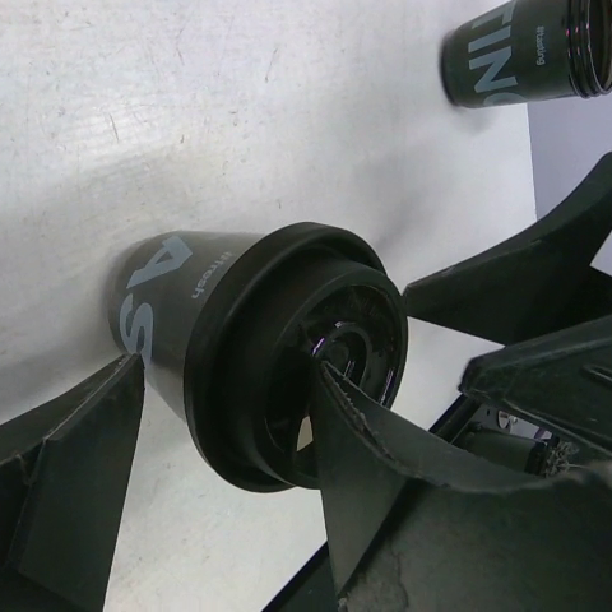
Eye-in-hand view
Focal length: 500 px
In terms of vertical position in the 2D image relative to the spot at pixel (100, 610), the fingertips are further up.
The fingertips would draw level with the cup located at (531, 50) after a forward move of 0.276 m.
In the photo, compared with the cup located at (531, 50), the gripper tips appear lower.
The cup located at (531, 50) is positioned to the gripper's right.
